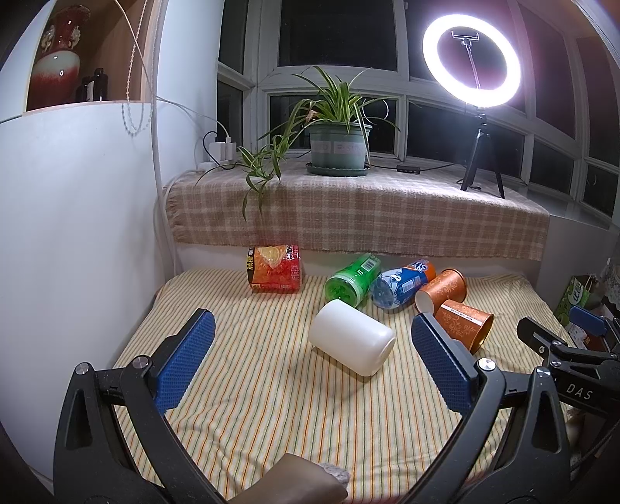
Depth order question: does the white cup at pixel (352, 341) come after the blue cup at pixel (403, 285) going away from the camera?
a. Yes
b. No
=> b
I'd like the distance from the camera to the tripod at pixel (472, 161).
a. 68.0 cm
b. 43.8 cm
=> b
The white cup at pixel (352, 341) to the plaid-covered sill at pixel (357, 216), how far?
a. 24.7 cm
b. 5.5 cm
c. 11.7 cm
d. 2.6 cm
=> a
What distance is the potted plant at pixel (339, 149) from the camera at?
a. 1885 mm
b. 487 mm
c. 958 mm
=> b
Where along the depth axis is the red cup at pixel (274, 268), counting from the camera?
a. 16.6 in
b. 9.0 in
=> a
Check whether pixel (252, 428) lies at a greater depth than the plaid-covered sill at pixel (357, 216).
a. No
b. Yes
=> a
